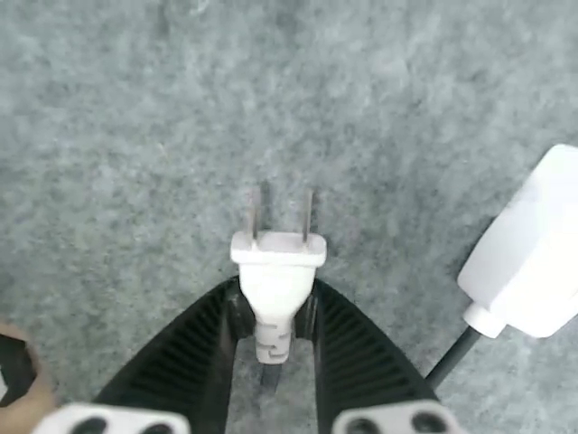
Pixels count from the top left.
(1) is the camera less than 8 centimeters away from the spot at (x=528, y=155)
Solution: no
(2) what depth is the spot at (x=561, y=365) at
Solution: ~14.8 centimeters
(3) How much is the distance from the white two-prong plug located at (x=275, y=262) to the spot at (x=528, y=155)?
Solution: ~7.6 centimeters
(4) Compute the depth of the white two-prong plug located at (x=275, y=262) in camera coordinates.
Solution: ~10.8 centimeters
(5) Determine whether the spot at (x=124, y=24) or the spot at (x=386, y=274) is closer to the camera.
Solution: the spot at (x=124, y=24)
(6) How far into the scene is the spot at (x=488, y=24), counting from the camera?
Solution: ~9.9 centimeters
